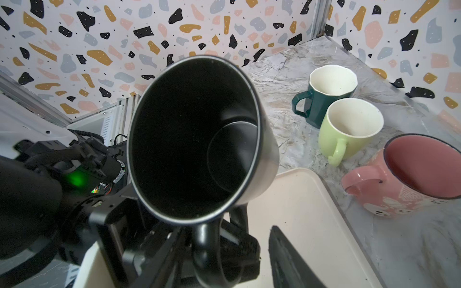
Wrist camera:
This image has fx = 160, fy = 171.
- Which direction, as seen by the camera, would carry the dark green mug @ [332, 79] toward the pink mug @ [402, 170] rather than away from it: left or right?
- Right
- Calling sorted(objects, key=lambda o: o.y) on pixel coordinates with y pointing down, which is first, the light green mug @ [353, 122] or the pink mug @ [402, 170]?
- The light green mug
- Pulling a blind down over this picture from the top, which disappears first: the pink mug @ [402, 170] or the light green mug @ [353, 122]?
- The light green mug
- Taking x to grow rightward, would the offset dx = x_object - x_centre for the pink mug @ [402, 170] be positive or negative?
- Positive
